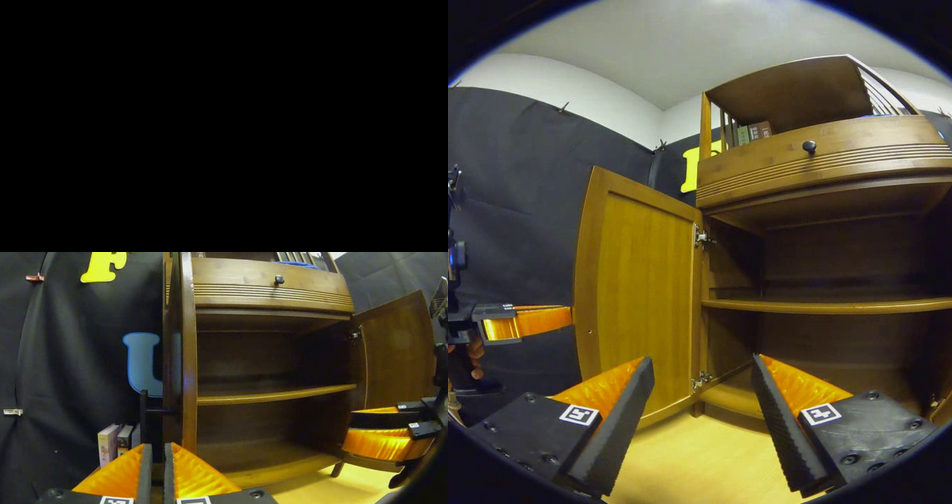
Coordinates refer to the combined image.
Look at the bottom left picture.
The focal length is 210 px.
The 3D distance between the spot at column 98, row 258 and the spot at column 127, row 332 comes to fifty centimetres.
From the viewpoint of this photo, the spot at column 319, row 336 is sixty-nine centimetres away.
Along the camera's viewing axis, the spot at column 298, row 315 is forty-eight centimetres out.
